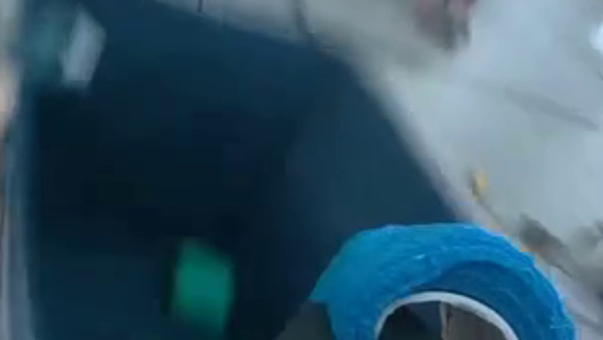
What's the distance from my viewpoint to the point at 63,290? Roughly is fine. 53 centimetres
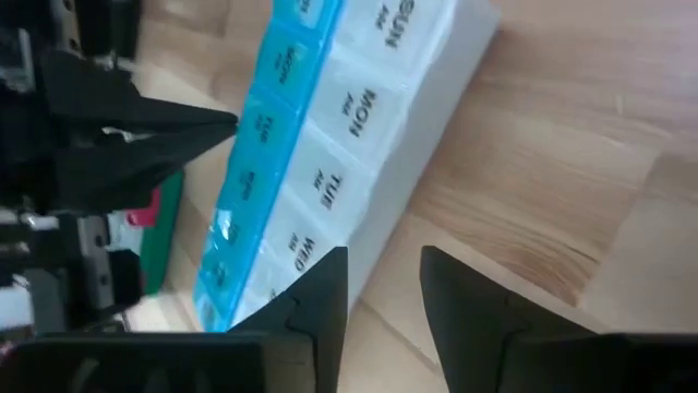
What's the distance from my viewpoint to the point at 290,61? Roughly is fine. 13 centimetres
